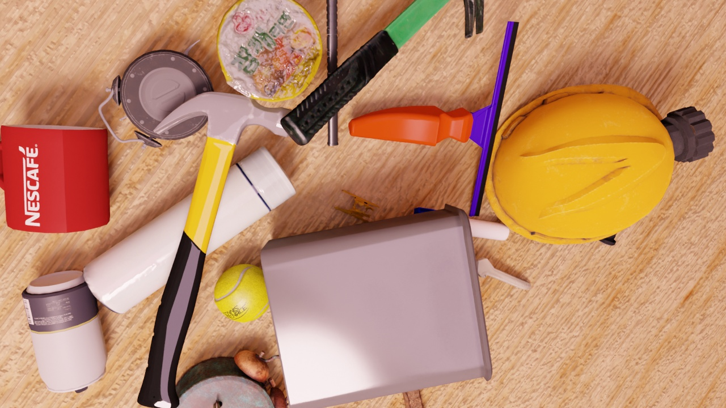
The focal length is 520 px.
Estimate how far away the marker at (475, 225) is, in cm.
68.6
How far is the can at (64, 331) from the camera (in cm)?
54.9
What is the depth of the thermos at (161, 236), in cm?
56.7
